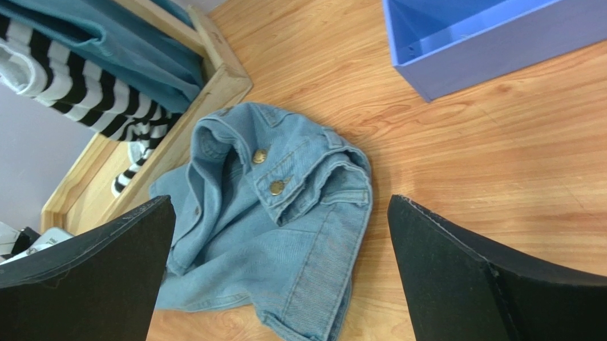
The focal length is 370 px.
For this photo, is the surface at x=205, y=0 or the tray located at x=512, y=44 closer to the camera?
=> tray located at x=512, y=44
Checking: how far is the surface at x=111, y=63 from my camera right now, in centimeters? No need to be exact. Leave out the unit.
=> 41
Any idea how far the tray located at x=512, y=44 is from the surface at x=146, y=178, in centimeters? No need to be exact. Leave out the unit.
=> 49
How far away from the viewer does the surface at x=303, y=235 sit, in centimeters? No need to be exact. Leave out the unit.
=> 35
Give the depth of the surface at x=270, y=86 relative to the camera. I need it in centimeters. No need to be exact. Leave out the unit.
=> 50
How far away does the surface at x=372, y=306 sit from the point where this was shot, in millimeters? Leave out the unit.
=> 324
